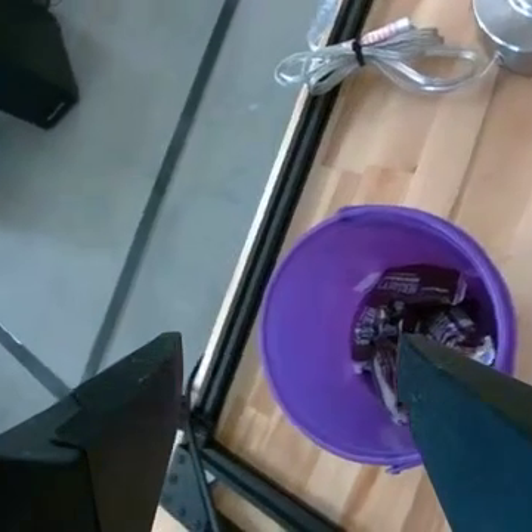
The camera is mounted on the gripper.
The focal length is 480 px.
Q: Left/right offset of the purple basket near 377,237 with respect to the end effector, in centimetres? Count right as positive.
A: +7.5
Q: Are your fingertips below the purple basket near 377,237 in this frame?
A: yes
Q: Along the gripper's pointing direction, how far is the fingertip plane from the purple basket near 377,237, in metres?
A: 0.211
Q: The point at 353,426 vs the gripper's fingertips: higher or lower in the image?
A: lower
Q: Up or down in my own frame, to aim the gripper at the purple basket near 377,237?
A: down
